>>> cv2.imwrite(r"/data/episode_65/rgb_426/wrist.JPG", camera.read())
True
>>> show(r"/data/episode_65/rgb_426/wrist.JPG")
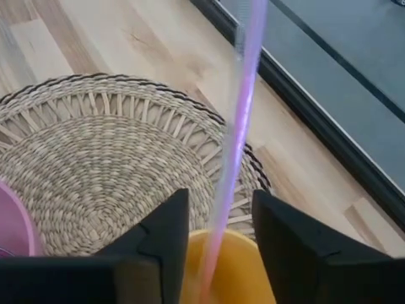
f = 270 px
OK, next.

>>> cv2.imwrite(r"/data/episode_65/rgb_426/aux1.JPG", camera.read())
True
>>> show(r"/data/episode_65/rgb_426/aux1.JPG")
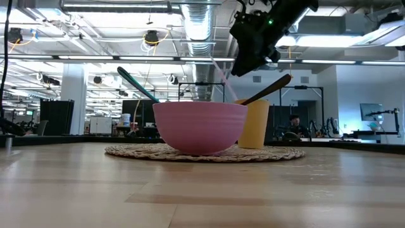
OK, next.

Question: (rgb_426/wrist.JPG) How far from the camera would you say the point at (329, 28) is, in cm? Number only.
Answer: 199.9

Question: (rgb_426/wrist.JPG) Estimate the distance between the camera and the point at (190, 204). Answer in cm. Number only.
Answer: 28.5

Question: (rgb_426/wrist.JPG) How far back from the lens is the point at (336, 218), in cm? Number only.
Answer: 30.5

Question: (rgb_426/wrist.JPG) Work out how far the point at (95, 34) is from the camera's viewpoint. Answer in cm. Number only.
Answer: 38.4

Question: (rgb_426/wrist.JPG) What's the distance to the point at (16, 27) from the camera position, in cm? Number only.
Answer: 36.7

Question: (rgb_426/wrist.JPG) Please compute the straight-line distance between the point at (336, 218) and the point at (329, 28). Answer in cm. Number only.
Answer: 209.9

